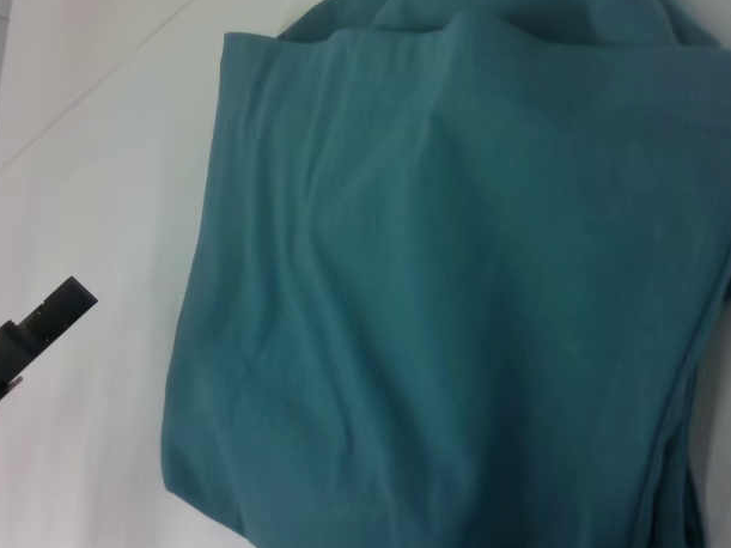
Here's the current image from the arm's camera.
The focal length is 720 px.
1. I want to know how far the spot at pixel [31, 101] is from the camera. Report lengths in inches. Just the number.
29.2
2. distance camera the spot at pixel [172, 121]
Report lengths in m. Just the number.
0.486
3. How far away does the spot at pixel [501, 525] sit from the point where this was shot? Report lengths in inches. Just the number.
7.8
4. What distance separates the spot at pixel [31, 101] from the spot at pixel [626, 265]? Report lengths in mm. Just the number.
707
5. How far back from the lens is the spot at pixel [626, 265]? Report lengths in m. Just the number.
0.185
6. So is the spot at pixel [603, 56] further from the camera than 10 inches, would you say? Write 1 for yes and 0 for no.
0
